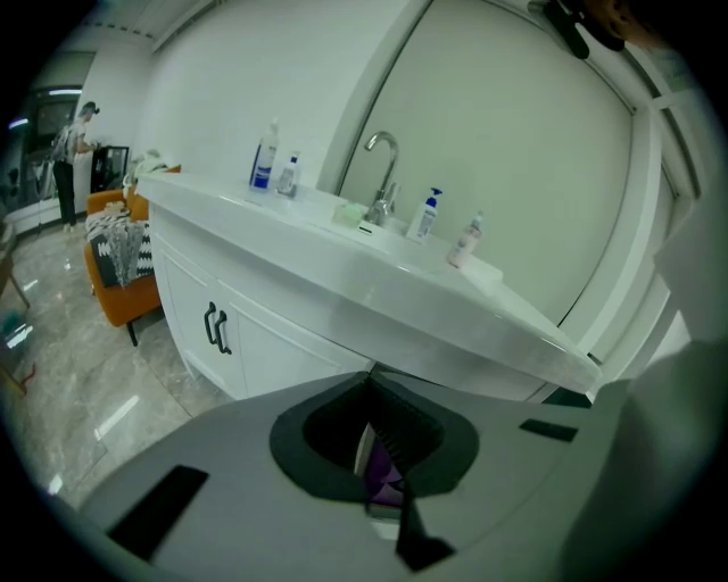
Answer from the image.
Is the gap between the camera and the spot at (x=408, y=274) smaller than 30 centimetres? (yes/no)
Yes
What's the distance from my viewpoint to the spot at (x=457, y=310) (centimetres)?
That's 13.2 centimetres.
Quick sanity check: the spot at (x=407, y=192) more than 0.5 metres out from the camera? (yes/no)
Yes
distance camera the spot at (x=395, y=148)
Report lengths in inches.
15.8 inches from the camera.
